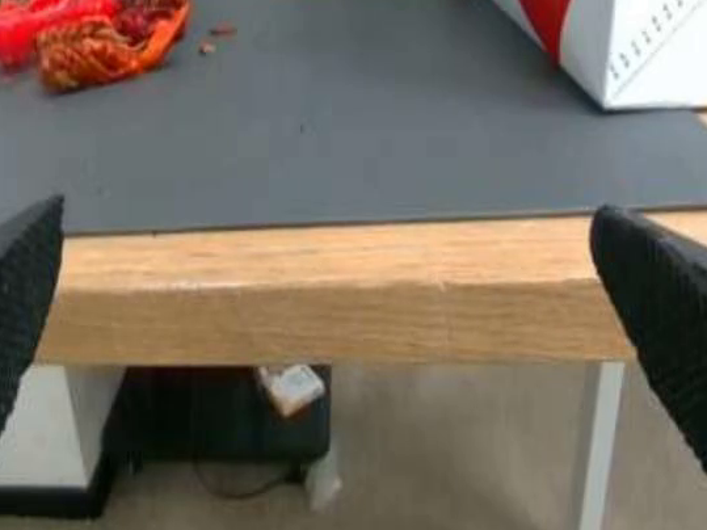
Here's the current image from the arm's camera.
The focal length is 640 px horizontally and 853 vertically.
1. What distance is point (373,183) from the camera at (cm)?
23 centimeters
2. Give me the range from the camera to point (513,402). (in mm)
1405 millimeters
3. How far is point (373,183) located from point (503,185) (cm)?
4 centimeters
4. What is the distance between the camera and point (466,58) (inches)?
13 inches
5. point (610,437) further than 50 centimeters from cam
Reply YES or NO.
YES
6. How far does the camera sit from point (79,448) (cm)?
115 centimeters
